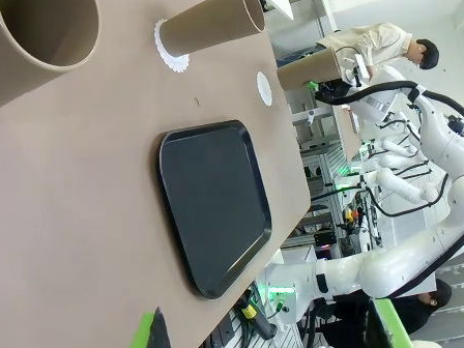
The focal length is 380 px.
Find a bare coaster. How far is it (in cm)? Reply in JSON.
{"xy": [264, 90], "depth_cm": 99.3}
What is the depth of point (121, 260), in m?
0.408
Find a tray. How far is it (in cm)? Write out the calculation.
Location: (212, 202)
Edges: (195, 127), (236, 278)
Size in pixels = sqrt((236 - 195)^2 + (278 - 127)^2) = 156 px
True size ≈ 26.3 cm
Distance from the camera = focal length * true size / size in pixels = 380 * 26.3 / 156 = 64.1 cm
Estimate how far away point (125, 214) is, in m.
0.430
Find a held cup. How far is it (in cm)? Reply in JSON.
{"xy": [310, 68], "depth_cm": 97.7}
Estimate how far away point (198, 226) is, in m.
0.573
